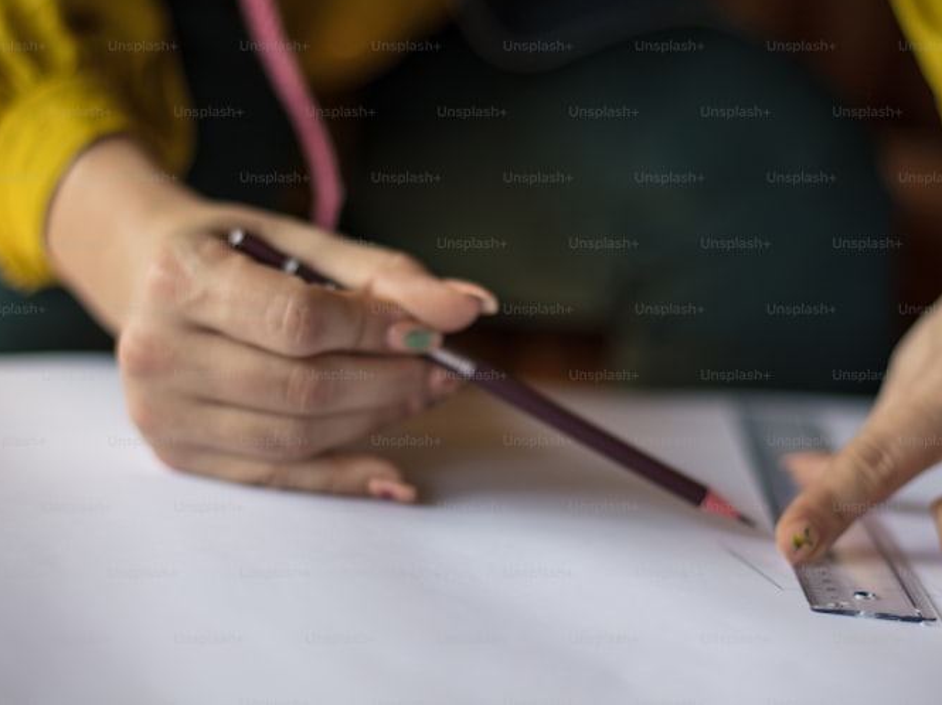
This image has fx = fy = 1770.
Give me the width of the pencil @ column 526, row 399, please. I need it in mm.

Something like 6 millimetres.

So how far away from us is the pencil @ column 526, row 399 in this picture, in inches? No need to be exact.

Roughly 19 inches.

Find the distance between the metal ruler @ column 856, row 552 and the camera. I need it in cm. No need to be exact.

Its depth is about 49 centimetres.

